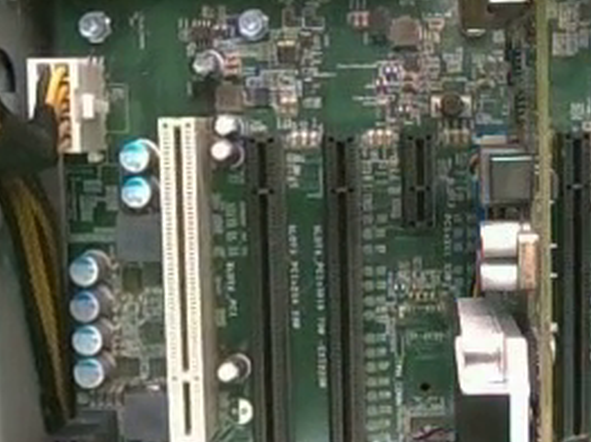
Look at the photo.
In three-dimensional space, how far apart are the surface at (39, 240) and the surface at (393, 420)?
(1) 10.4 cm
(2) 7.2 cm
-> 1
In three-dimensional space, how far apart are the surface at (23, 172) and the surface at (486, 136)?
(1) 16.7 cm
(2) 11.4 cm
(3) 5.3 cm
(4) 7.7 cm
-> 2
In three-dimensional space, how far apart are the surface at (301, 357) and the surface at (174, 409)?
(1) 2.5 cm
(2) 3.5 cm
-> 2
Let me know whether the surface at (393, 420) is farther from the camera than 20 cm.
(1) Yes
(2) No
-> 1
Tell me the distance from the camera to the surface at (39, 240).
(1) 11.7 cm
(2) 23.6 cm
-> 2
